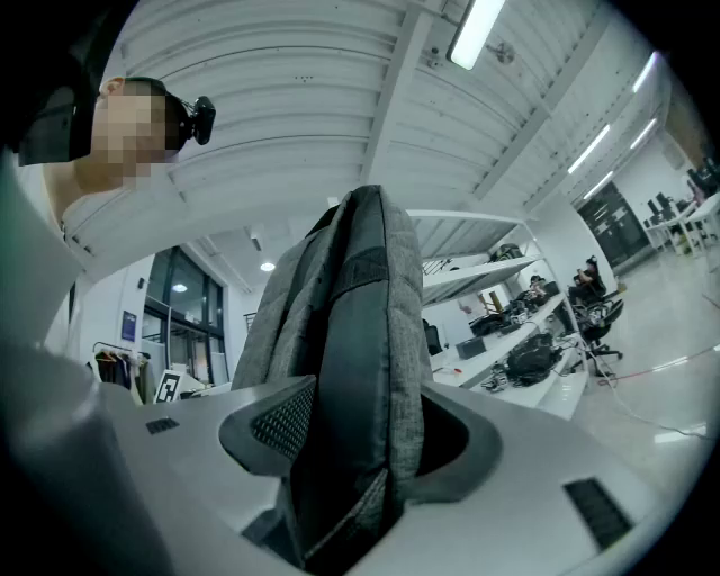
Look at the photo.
Q1. Estimate the distance between the camera and the spot at [241, 215].
A: 2.30 m
B: 1.34 m
A1. B

Q2. From the camera, how far is the spot at [233, 254]?
A: 1.73 m
B: 0.86 m
C: 0.43 m
D: 3.48 m
A2. D

Q3. Estimate how far the spot at [477, 186] lies from the spot at [233, 254] in the physical scene.
A: 7.19 m
B: 5.04 m
A3. B

Q4. Give the range difference of the spot at [423, 192] relative to the spot at [369, 176].
A: 0.54 m
B: 0.26 m
C: 0.38 m
A4. A

Q5. I'd like to know the distance between the spot at [379, 181] and the spot at [369, 165].
A: 0.20 m
B: 0.04 m
C: 0.07 m
D: 0.12 m
A5. A

Q6. In this picture, how far from the camera is the spot at [379, 181]?
A: 0.75 m
B: 1.51 m
C: 6.21 m
D: 3.06 m
A6. B

Q7. If you stretched a string from the spot at [369, 176] straight to the spot at [423, 192], how long would it be?
A: 0.93 m
B: 0.45 m
A7. A

